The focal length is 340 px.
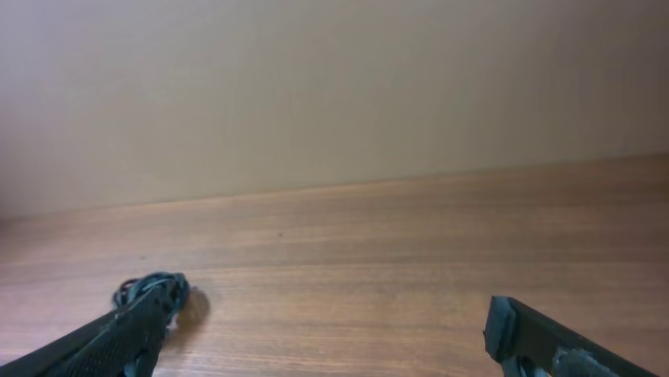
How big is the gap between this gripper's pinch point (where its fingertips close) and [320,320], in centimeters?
29.3

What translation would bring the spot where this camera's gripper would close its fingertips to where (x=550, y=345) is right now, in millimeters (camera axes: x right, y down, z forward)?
(47, -2, -24)

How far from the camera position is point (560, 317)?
0.31 m

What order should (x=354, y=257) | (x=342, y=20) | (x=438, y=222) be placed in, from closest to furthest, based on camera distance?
(x=354, y=257), (x=438, y=222), (x=342, y=20)

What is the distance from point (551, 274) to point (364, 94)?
1.229 feet

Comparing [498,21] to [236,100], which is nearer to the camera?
[498,21]

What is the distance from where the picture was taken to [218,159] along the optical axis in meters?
0.68

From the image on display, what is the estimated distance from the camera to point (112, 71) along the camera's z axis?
626 mm

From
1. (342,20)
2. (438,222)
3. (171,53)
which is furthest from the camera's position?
(171,53)

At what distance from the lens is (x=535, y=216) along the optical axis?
45.7 centimetres

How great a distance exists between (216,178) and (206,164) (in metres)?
0.03

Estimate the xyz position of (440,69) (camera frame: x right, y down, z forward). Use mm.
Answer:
(174, -187, 536)

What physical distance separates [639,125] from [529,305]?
1.324 feet

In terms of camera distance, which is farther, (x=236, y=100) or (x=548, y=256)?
(x=236, y=100)

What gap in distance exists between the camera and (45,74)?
0.65 m

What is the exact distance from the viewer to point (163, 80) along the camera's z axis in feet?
2.03

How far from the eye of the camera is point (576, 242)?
398 millimetres

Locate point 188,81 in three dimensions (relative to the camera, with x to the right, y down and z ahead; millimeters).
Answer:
(-258, -193, 611)

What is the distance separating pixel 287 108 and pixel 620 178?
53.2 cm

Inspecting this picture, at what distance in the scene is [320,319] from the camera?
36.6cm

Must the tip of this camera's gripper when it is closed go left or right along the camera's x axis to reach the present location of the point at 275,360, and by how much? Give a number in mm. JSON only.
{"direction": "left", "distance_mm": 54}

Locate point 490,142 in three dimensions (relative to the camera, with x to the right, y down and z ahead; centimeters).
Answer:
(27.3, -7.6, 57.6)

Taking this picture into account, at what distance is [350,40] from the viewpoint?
1.763 ft

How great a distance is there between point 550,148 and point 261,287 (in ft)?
1.68

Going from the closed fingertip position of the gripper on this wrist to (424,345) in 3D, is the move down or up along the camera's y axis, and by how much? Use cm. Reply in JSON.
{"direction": "down", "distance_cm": 11.2}

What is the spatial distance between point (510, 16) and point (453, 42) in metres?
0.08

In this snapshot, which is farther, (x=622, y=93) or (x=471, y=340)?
(x=622, y=93)
